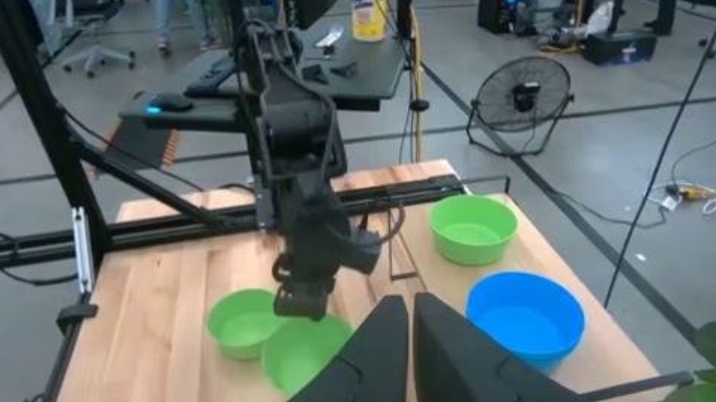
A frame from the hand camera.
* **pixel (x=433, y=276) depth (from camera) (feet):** 2
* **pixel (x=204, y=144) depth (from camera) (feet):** 10
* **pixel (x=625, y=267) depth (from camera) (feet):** 7
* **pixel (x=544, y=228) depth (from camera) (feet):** 8
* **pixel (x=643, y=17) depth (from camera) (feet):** 16
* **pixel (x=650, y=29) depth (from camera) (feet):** 15
